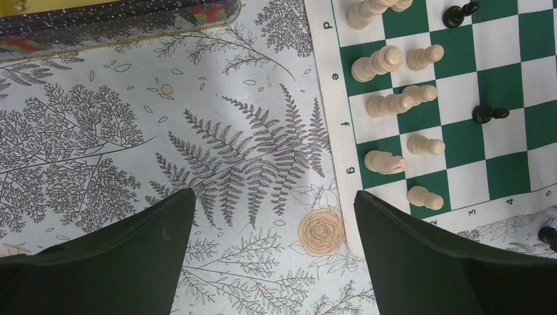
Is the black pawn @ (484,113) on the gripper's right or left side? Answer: Right
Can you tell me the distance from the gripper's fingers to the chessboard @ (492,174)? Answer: 20.5 centimeters
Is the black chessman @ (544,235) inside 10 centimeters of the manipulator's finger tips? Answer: No
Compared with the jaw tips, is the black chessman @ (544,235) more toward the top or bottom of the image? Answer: Bottom
